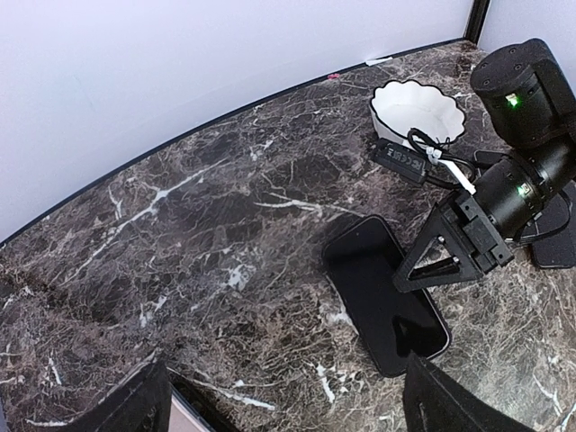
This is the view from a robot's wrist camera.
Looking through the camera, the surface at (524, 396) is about 21.6 centimetres away.
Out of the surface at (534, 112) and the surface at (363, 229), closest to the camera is the surface at (534, 112).
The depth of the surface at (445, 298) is 28.8 centimetres.
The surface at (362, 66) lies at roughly 53.4 centimetres from the camera.
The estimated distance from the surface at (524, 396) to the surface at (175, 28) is 60.5 centimetres.
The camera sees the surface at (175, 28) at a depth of 34.2 centimetres.
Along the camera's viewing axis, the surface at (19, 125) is 30.7 centimetres out.
